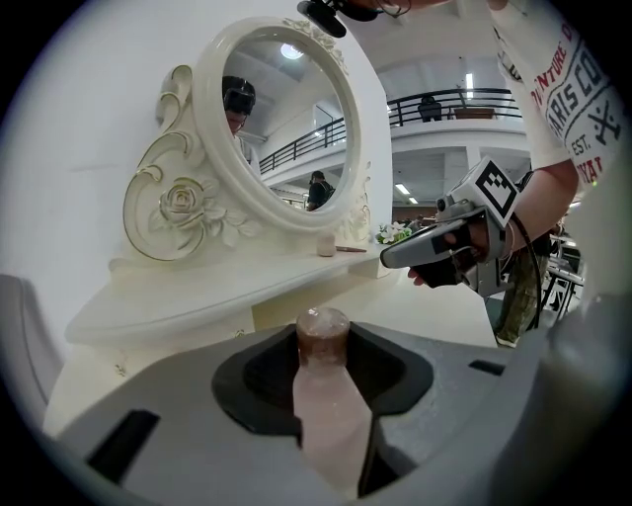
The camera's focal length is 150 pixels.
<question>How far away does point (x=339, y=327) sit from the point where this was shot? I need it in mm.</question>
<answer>83 mm</answer>
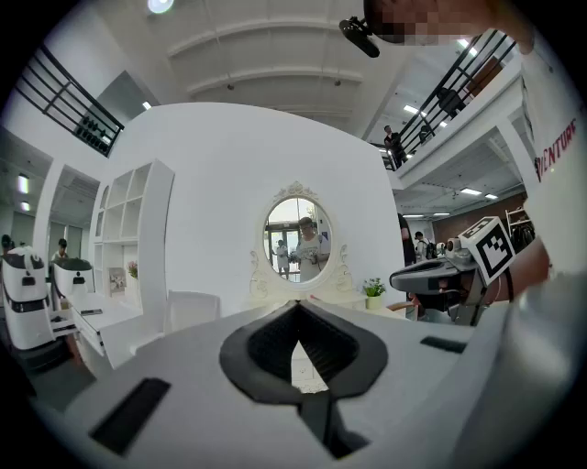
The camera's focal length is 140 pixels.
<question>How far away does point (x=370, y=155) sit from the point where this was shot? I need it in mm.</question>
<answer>1073 mm</answer>
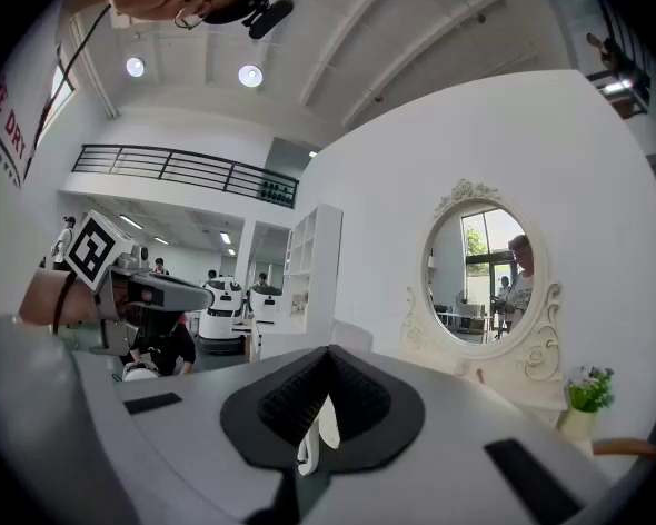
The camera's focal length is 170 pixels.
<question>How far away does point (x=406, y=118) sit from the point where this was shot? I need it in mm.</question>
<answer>963 mm</answer>
